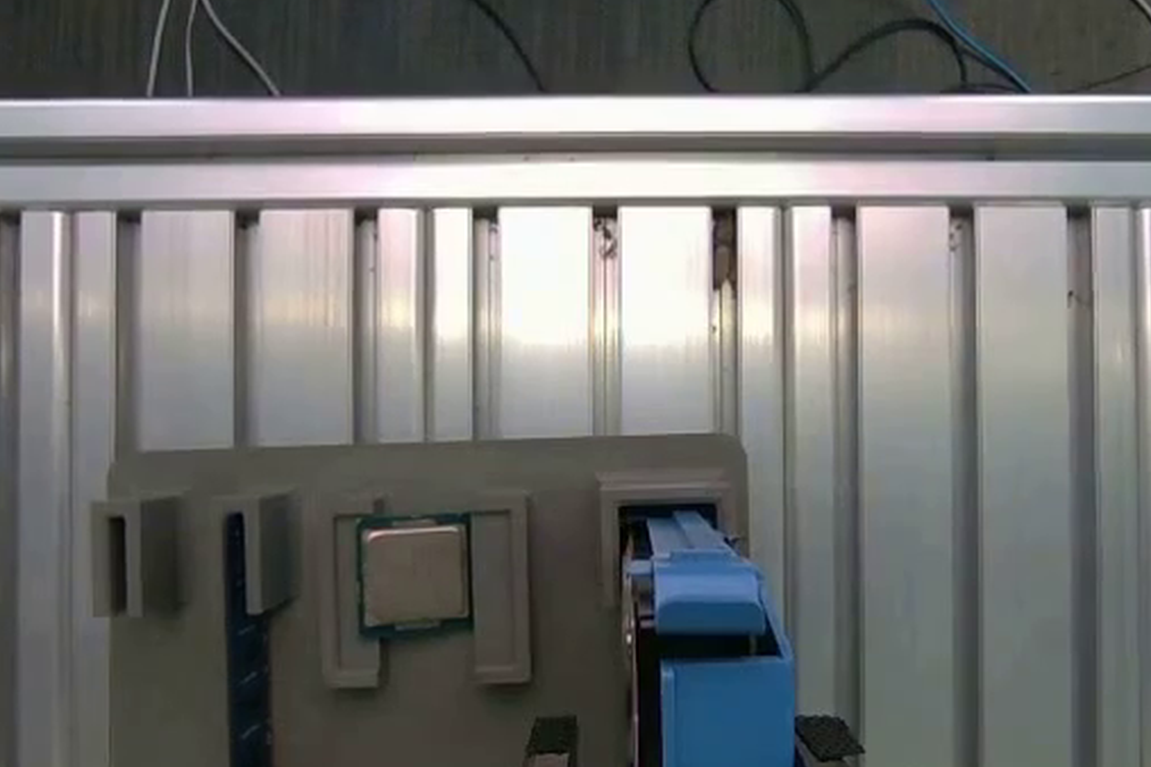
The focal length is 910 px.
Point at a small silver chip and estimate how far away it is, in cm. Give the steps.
Pixel: (412, 563)
Edges: (361, 579), (467, 571)
Size in the image = sqrt((467 - 361)^2 + (579 - 571)^2) = 106 px
Real size ≈ 3.2 cm
Depth = focal length * real size / size in the image = 910 * 3.2 / 106 = 27.5 cm
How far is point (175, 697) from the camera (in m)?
0.288
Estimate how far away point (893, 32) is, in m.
1.148
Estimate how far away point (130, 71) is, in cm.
114.2
